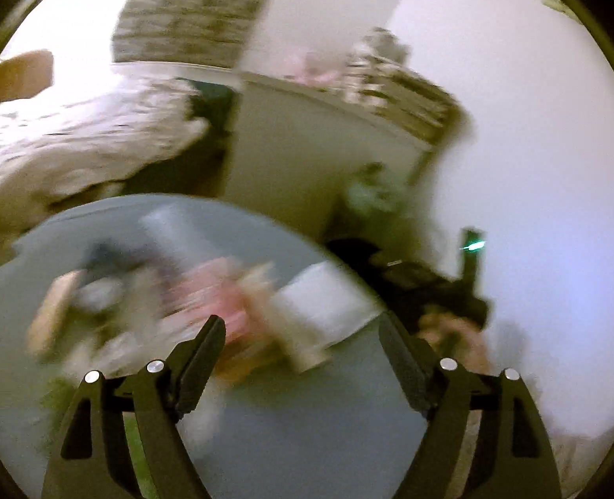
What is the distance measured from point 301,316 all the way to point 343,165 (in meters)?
0.571

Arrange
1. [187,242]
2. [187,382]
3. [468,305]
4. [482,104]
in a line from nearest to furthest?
1. [187,382]
2. [468,305]
3. [187,242]
4. [482,104]

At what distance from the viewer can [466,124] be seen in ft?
1.772

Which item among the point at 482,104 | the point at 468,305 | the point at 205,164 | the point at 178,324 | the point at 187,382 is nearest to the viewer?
the point at 187,382

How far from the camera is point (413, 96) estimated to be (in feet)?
1.808

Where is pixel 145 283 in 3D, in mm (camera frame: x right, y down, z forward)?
(-171, 35, 215)

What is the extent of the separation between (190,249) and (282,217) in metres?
0.539

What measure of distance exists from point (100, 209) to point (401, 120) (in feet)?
2.485

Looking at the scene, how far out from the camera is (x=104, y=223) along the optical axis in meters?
0.236

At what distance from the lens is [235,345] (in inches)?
7.63

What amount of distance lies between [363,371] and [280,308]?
4.56 inches

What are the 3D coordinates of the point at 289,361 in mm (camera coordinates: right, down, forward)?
(-16, 109, 219)

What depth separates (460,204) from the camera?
560mm

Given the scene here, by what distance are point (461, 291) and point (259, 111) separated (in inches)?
24.23

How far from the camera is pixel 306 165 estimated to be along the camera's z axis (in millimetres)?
686

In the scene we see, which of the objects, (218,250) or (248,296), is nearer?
(248,296)

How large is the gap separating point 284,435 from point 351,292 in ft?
0.613

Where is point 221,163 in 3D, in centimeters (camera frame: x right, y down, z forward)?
(-61.7, -63.2, 161.3)

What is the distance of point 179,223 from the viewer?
29.7 cm

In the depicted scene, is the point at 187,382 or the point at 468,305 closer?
the point at 187,382

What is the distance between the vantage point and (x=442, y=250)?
0.604 m

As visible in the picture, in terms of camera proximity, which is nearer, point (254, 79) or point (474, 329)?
point (474, 329)

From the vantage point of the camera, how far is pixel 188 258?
26.4cm
